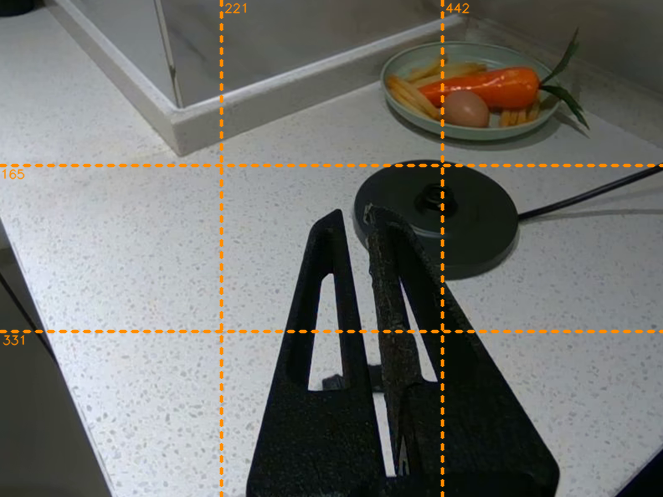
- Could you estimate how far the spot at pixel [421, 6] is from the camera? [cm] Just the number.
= 64.9
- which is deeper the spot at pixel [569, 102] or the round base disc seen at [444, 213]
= spot at pixel [569, 102]
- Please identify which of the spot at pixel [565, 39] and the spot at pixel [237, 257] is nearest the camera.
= spot at pixel [237, 257]
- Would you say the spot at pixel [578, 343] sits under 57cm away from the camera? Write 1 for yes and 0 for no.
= 1
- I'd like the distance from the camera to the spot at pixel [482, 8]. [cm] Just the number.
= 68.3
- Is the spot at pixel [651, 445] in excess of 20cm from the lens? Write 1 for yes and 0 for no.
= 1
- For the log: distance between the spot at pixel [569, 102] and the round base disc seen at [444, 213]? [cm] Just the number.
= 22.1
